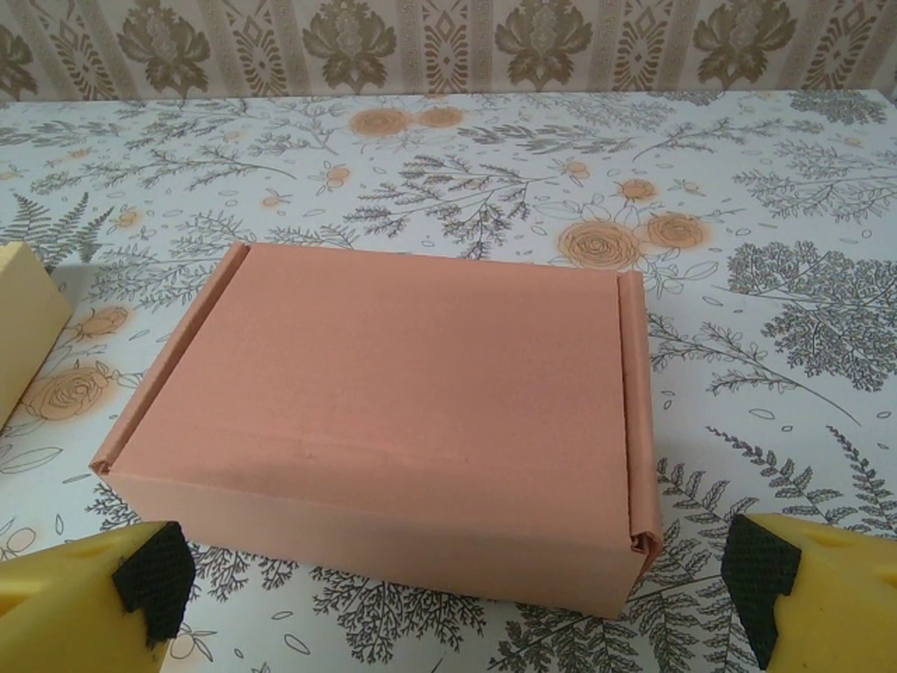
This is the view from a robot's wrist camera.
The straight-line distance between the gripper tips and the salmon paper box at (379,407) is 7.1 centimetres.
